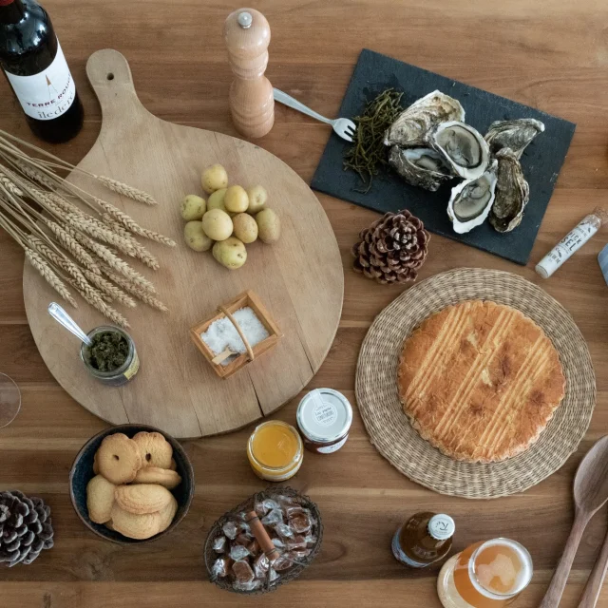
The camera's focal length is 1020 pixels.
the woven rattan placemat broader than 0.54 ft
yep
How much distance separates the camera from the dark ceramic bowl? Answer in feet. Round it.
4 ft
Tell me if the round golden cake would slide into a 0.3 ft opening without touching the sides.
nope
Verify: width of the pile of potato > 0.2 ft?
yep
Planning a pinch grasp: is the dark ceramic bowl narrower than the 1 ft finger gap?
yep
